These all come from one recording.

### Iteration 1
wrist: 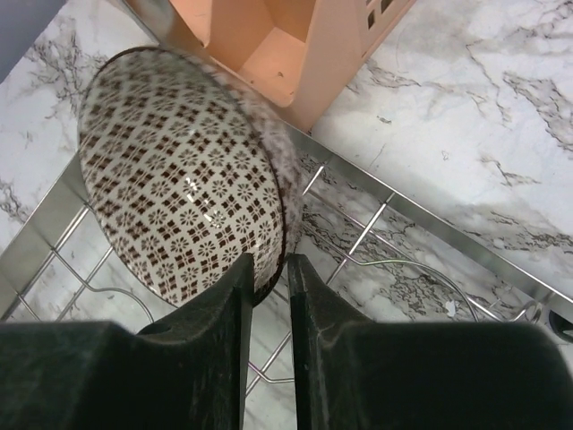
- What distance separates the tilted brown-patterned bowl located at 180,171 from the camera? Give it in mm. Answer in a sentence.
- The tilted brown-patterned bowl located at 180,171 sits 186 millimetres from the camera.

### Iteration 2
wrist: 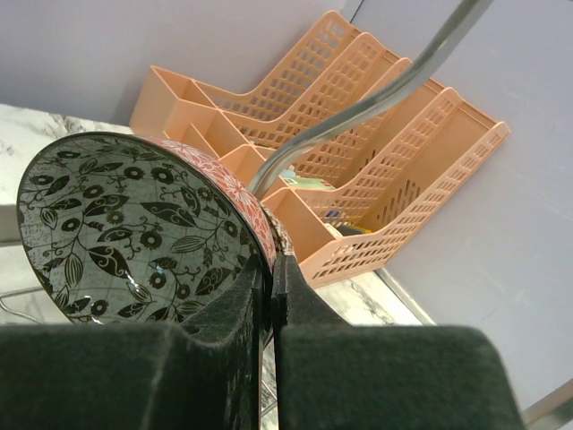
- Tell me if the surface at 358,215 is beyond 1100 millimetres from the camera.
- no

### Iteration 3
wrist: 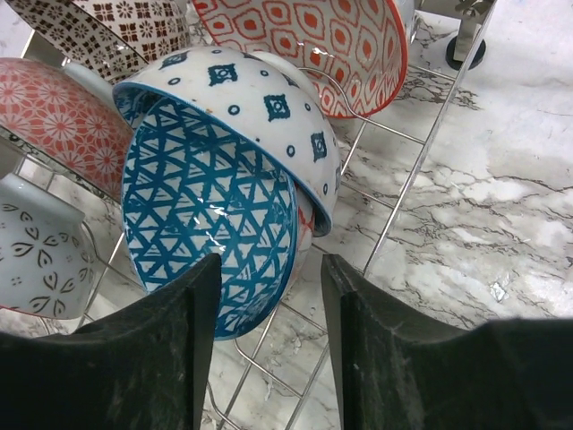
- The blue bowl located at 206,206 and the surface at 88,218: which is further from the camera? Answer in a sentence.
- Comparing how far the blue bowl located at 206,206 and the surface at 88,218 are from the camera, the farther is the surface at 88,218.
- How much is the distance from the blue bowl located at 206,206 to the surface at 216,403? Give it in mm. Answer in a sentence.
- distance from the blue bowl located at 206,206 to the surface at 216,403 is roughly 148 millimetres
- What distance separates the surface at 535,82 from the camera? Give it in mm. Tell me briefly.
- The surface at 535,82 is at a depth of 217 millimetres.
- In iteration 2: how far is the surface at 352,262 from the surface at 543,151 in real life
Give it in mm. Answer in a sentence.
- The vector from the surface at 543,151 to the surface at 352,262 has a length of 296 millimetres.
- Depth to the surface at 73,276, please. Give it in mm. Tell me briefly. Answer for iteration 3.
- The depth of the surface at 73,276 is 205 millimetres.
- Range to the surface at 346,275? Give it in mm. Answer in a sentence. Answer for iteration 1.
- Seen from the camera, the surface at 346,275 lies at a depth of 225 millimetres.
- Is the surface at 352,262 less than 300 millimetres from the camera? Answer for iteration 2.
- no
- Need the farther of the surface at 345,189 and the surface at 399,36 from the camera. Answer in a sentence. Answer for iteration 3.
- Between the surface at 345,189 and the surface at 399,36, the one lying at greater depth is the surface at 345,189.
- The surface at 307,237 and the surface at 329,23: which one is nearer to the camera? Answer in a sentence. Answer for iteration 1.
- The nearer to the camera, of the surface at 307,237 and the surface at 329,23, is the surface at 329,23.
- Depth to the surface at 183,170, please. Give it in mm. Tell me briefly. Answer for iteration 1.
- The surface at 183,170 sits 185 millimetres from the camera.
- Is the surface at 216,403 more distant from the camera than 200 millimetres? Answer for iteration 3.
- yes
